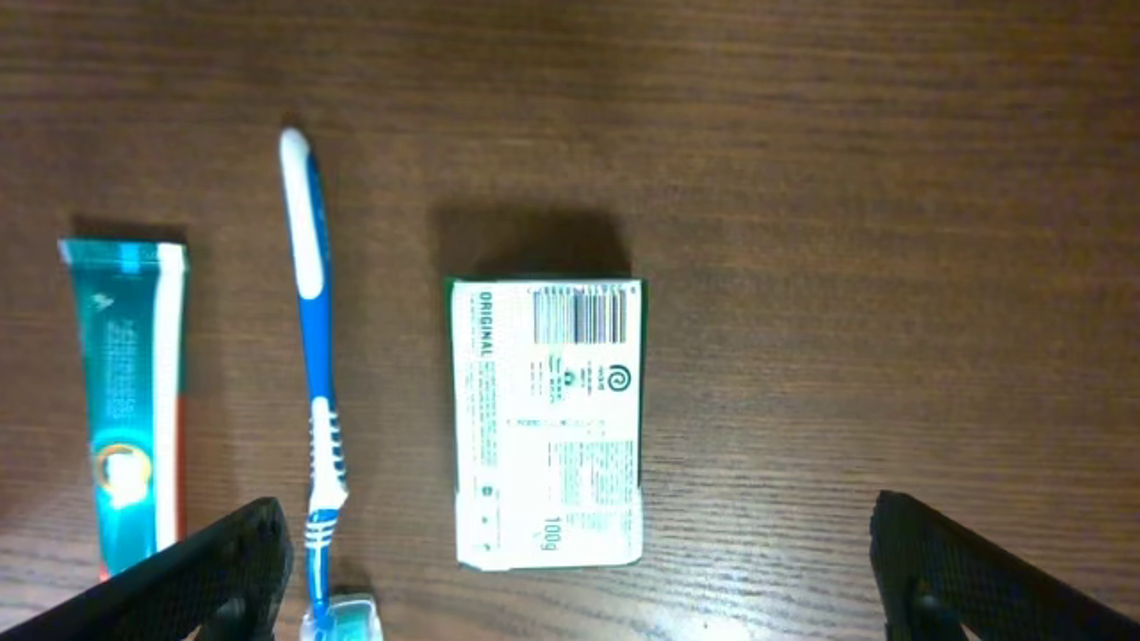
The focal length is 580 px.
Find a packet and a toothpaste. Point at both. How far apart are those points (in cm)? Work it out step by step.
Packet: pixel (545, 422), depth ≈ 16.5 cm
Toothpaste: pixel (138, 410), depth ≈ 17.5 cm
Gap in the image plane ≈ 12.5 cm
Depth gap = 17.5 - 16.5 = 1.0 cm
Distance = √(gap in the image plane² + depth gap²) = √(12.5² + 1.0²) = 12.5 cm
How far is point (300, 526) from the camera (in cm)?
19.8
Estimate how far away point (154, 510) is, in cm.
17.9
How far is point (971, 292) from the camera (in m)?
0.190
